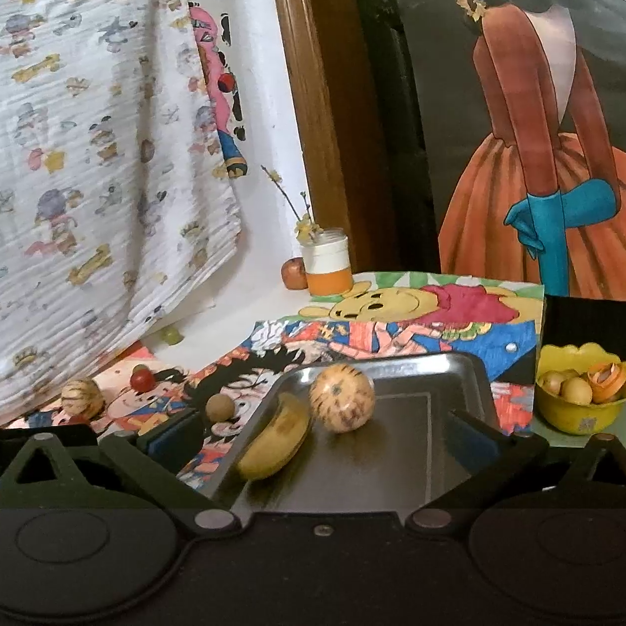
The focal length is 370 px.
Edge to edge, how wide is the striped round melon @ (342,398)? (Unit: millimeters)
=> The breadth of the striped round melon @ (342,398) is about 54 millimeters.
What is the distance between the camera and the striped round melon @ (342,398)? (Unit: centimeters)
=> Looking through the camera, the striped round melon @ (342,398) is about 27.6 centimeters away.
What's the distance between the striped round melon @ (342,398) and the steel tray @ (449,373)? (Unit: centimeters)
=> The distance from the striped round melon @ (342,398) to the steel tray @ (449,373) is 11.9 centimeters.
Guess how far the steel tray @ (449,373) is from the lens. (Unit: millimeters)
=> Relative to the camera, the steel tray @ (449,373) sits at a depth of 333 millimeters.
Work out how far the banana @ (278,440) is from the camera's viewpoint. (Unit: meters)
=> From where the picture was taken, the banana @ (278,440) is about 0.262 meters away.
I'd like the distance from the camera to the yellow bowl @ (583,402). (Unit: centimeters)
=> The estimated depth of the yellow bowl @ (583,402) from the camera is 48.9 centimeters.
